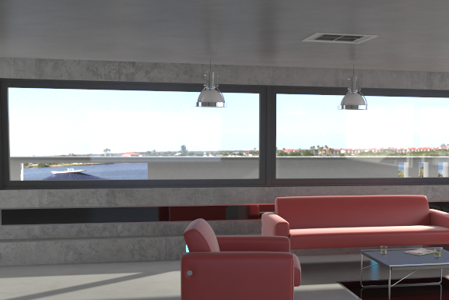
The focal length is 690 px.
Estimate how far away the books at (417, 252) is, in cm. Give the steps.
Edges: (404, 253), (434, 249)
Real span ≈ 34.3 cm
Apparent span = √((434 − 404)² + (253 − 249)²) = 30 px
Depth = focal length × real span / apparent span = 690 × 34.3 / 30 = 788.9 cm
